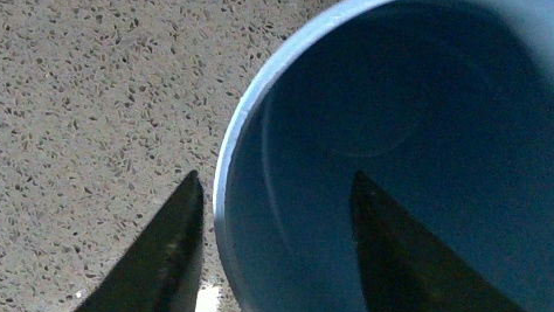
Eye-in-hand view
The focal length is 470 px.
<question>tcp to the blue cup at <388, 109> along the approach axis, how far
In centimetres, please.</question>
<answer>7 cm or so.</answer>
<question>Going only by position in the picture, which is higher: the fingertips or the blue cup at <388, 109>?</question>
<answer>The blue cup at <388, 109> is higher in the picture.</answer>
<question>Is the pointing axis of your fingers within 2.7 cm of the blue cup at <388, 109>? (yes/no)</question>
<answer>no</answer>
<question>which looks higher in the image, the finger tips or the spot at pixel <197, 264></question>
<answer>In the image, the finger tips appear higher than the spot at pixel <197, 264>.</answer>
